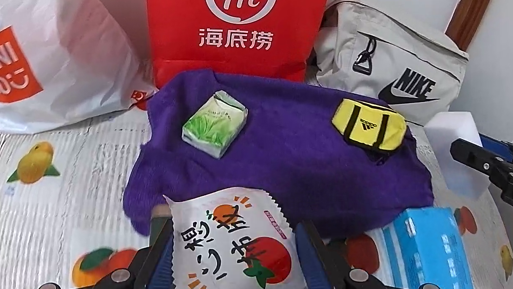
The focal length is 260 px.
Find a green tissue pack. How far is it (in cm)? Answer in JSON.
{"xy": [214, 128], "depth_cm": 29.1}
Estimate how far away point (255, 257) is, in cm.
10.3
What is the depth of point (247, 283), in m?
0.10
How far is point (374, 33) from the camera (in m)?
0.33
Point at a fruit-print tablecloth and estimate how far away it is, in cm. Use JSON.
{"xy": [45, 204], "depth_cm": 23.2}
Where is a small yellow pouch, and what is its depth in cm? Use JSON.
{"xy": [370, 124], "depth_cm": 34.2}
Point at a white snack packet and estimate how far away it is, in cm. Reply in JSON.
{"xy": [239, 259], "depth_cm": 10.2}
